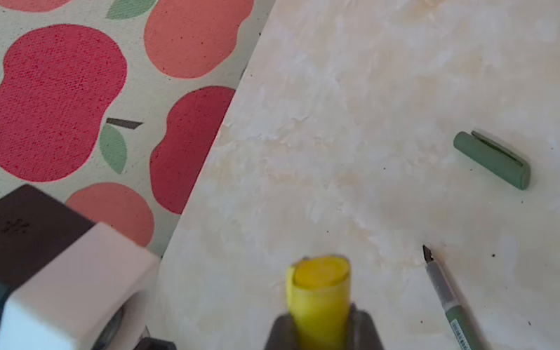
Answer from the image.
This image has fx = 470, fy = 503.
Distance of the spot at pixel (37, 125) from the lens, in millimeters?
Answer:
Approximately 589 mm.
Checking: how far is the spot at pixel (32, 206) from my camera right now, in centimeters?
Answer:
It's about 13.6 cm away.
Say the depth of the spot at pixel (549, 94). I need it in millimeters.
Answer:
The camera is 294 mm from the spot at pixel (549, 94).
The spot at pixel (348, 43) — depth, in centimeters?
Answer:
Roughly 46.6 cm from the viewpoint.
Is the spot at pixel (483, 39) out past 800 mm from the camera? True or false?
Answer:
false
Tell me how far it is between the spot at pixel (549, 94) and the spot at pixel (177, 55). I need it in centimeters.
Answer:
The distance is about 47.8 cm.
